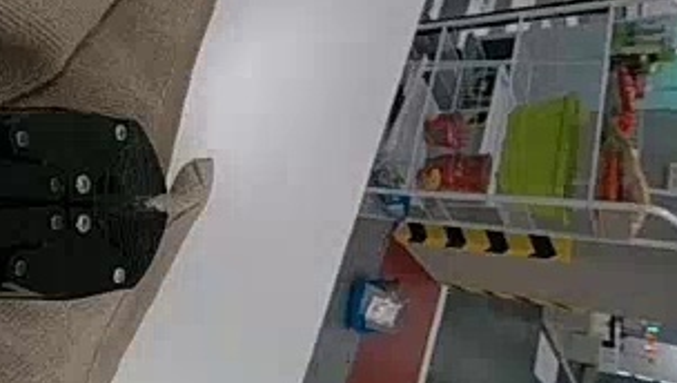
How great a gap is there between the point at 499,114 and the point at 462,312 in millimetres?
1708

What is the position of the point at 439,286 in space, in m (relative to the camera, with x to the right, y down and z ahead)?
(0.620, 0.584, 2.976)

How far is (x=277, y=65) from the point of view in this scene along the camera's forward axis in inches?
15.18

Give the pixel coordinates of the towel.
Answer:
[119,59]

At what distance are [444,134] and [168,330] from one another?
143.5cm

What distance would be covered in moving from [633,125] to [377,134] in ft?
4.311

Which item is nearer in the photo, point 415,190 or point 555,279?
point 415,190

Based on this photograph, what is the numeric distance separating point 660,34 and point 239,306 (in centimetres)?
164.0

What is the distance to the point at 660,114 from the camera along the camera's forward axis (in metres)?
2.058

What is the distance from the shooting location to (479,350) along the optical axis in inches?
147.68

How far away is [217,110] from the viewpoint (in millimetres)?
336

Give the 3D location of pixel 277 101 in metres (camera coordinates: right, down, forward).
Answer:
(-0.049, -0.072, 0.388)

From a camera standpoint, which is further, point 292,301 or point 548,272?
point 548,272

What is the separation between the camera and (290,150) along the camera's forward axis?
1.333ft

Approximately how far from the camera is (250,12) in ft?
1.171

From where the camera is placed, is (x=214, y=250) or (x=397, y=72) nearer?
(x=214, y=250)

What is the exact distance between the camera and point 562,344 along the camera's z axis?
23.218ft

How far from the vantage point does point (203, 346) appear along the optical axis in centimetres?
33.8
